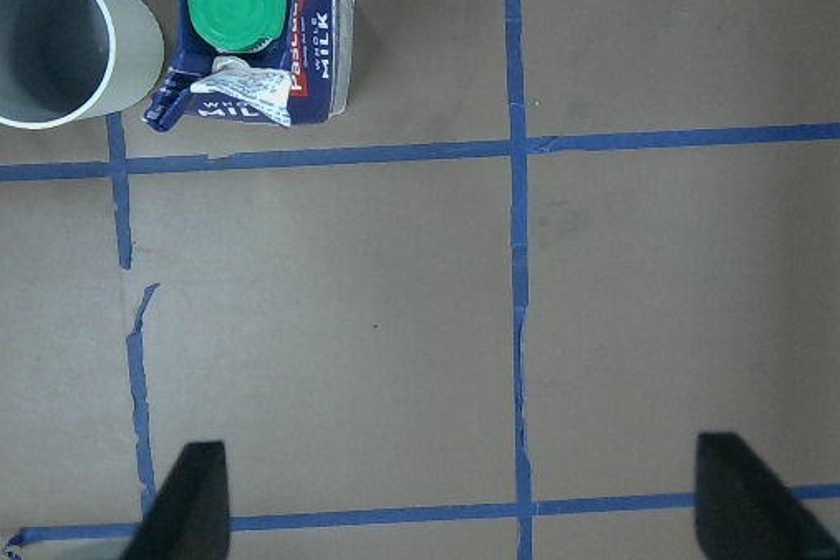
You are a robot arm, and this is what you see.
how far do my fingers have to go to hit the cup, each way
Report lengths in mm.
left: 228 mm, up: 107 mm, forward: 297 mm
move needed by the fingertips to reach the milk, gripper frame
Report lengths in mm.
left: 65 mm, up: 100 mm, forward: 121 mm
